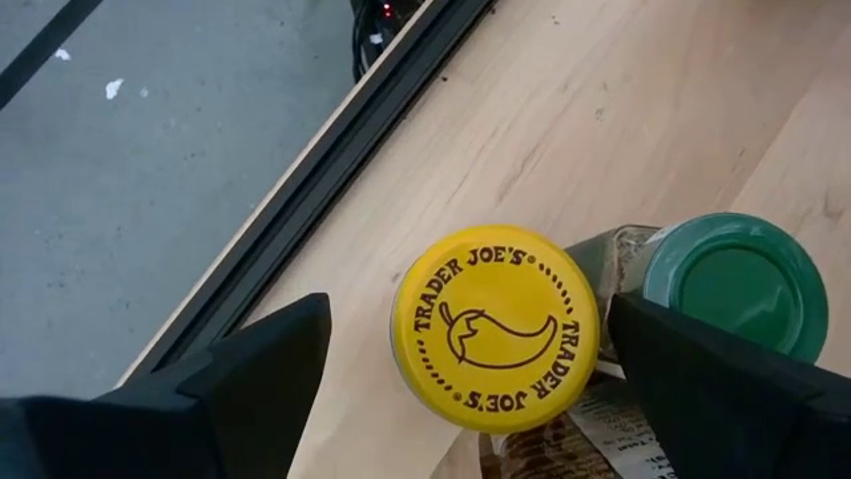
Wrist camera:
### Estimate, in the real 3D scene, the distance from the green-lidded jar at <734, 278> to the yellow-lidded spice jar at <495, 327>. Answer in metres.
0.055 m

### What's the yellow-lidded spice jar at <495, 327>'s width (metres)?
0.045 m

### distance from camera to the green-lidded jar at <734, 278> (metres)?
0.096 m

